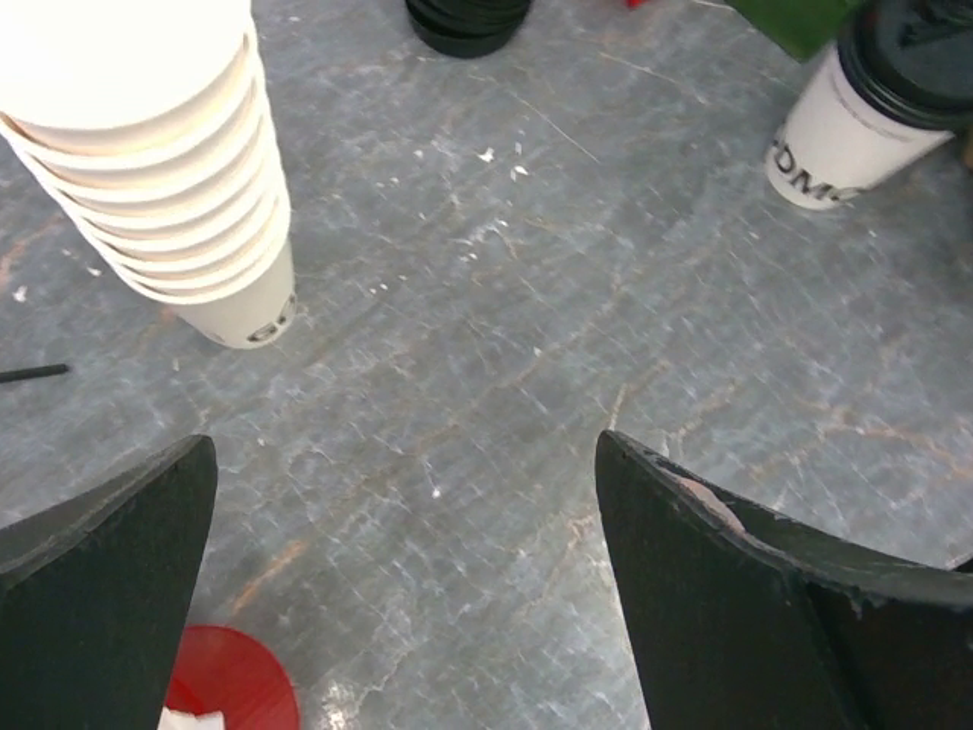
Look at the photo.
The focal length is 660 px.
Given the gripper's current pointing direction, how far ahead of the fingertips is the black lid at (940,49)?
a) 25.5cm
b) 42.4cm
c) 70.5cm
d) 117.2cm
a) 25.5cm
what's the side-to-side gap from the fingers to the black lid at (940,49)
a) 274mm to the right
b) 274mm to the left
a) 274mm to the right
